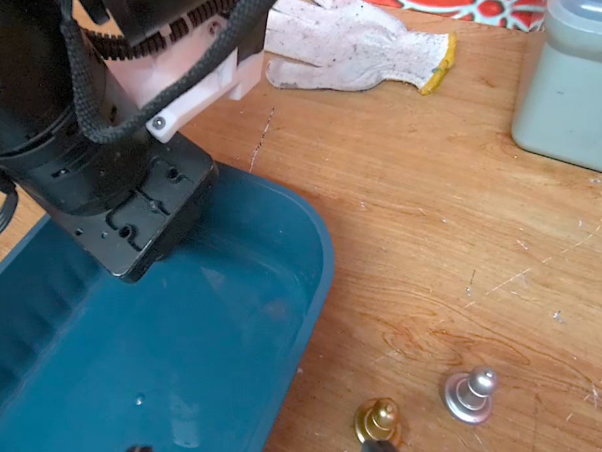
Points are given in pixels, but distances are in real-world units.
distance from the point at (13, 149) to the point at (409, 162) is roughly 11.3 in
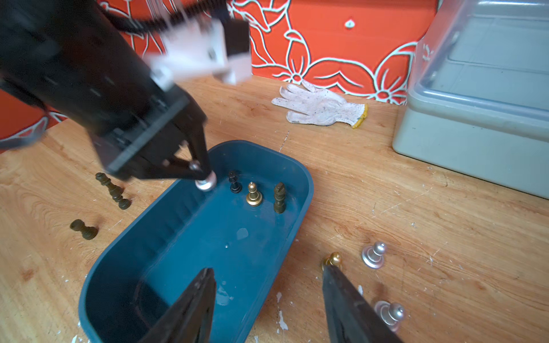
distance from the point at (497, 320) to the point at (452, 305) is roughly 1.5 in
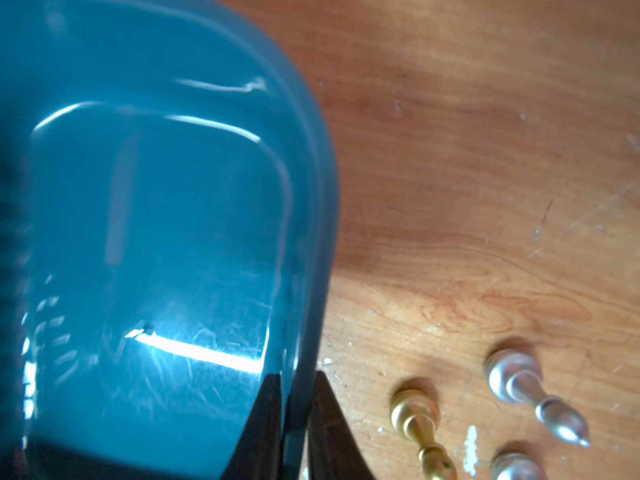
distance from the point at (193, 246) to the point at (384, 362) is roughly 4.6 in
